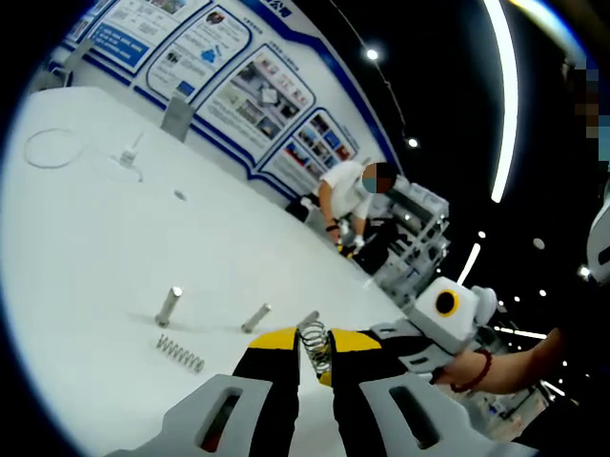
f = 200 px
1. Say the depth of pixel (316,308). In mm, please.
The camera is 484mm from pixel (316,308).
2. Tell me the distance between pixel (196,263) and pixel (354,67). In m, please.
approx 2.797m
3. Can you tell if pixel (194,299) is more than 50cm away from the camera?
Nope
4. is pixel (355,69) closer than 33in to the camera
Nope
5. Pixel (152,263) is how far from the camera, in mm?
It's about 212mm away.
